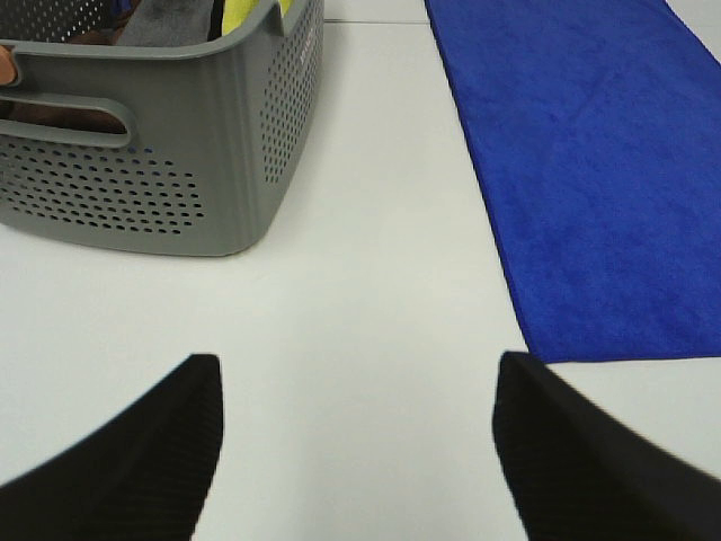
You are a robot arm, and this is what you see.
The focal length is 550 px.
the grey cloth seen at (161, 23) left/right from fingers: Left 155 millimetres
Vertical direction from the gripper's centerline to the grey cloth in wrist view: Up
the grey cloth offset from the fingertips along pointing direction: 394 millimetres
